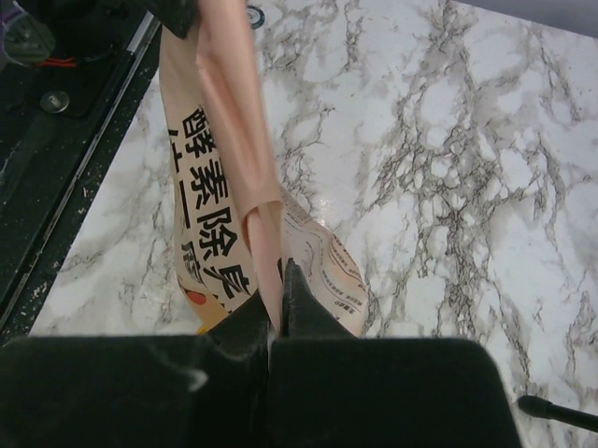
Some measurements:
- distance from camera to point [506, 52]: 20.2 in
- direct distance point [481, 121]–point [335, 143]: 7.7 in
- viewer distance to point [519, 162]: 17.7 in
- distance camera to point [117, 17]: 17.9 in
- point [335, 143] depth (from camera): 17.0 in
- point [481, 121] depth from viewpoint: 18.3 in
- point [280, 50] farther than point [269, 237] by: 13.9 in
